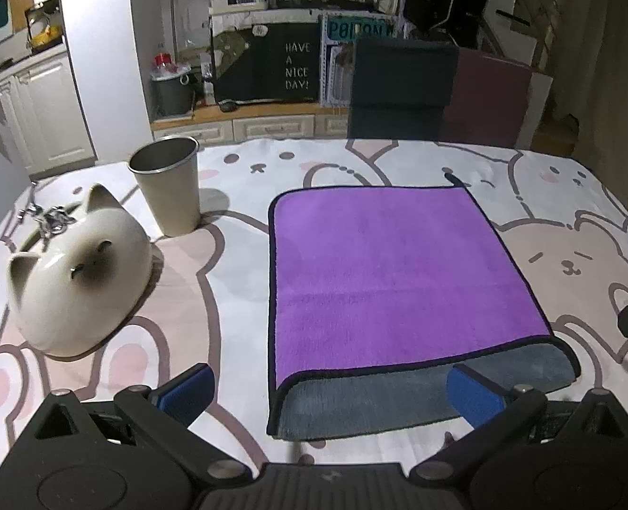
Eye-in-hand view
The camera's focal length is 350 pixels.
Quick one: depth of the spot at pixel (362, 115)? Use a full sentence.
The spot at pixel (362, 115) lies at roughly 1156 mm from the camera.
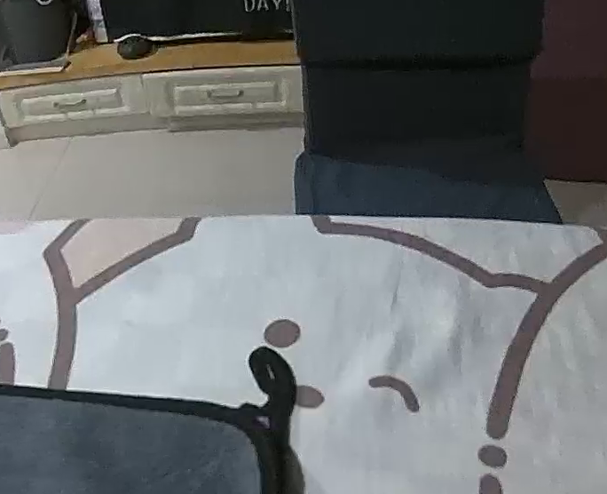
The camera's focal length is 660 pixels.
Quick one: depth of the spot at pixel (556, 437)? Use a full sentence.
The spot at pixel (556, 437) lies at roughly 294 mm from the camera.
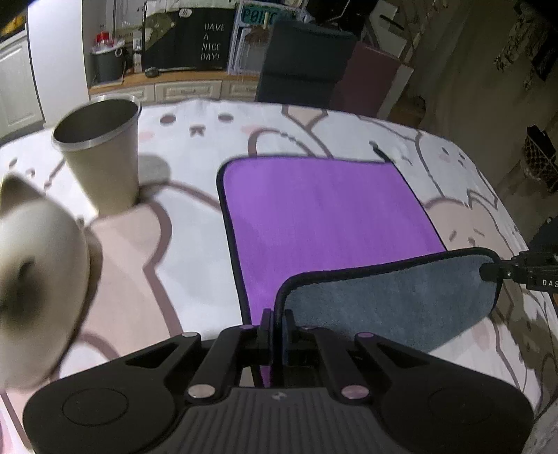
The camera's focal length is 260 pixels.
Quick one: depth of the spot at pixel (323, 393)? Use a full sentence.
The spot at pixel (323, 393) lies at roughly 60 mm from the camera.
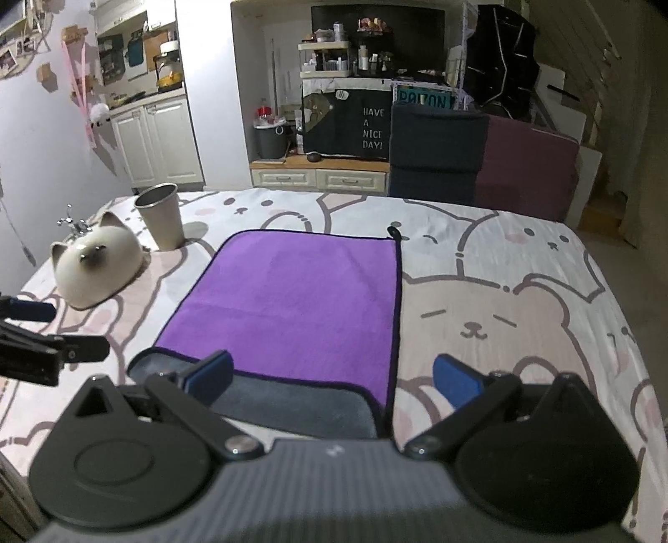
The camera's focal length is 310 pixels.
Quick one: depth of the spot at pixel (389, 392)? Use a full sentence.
The spot at pixel (389, 392) lies at roughly 301 mm from the camera.
